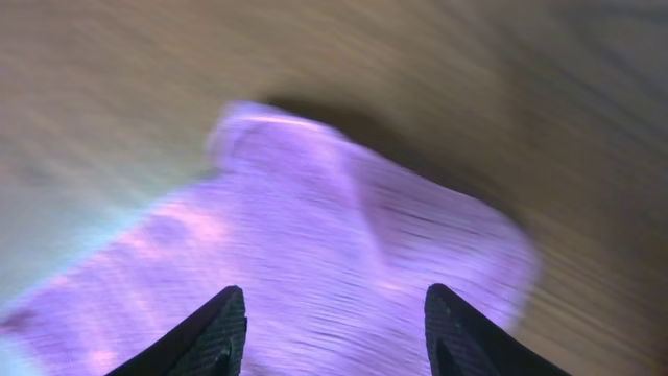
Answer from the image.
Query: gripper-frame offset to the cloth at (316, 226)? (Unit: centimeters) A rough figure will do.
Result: 1 cm left, 3 cm down, 10 cm forward
